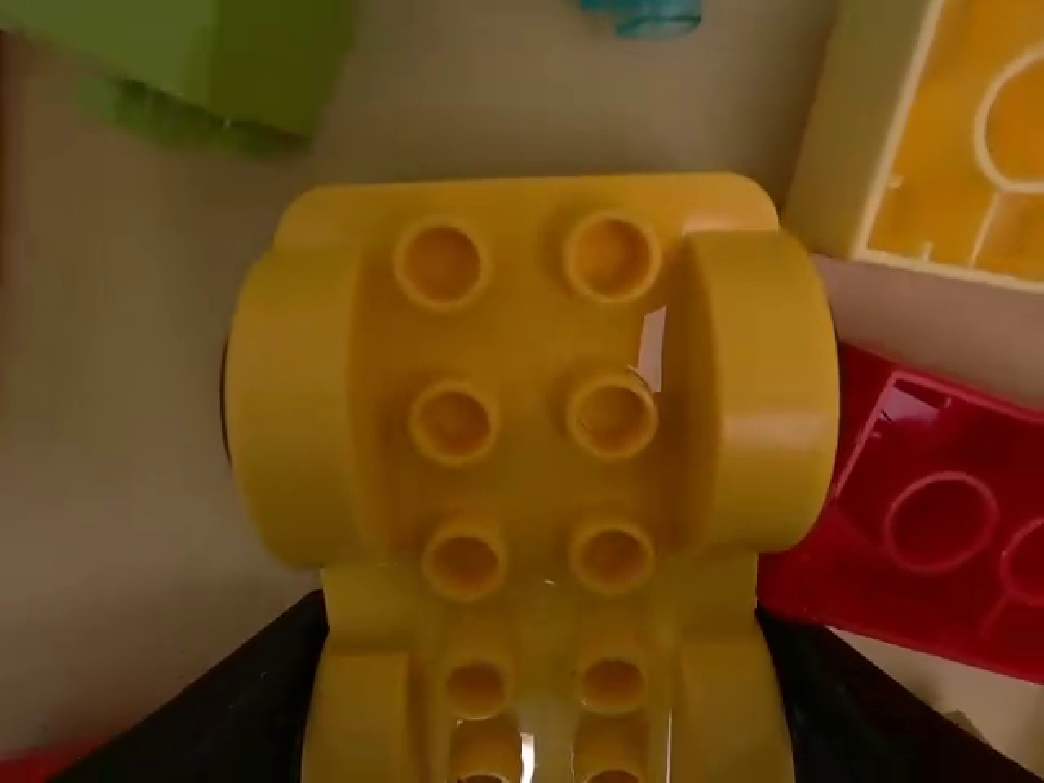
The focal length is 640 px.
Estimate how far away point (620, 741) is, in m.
0.073
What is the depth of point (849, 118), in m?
0.071
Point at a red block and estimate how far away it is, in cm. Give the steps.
Position in the image: (922, 553)
Edges: (896, 643), (963, 388)
Span in the image = sqrt((963 - 896)**2 + (643 - 388)**2) = 264 px
Real span ~ 3.3 cm
Distance = focal length * real span / span in the image = 640 * 3.3 / 264 = 8.0 cm
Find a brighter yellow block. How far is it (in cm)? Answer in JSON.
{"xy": [534, 521], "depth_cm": 6.4}
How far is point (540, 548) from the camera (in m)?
0.065
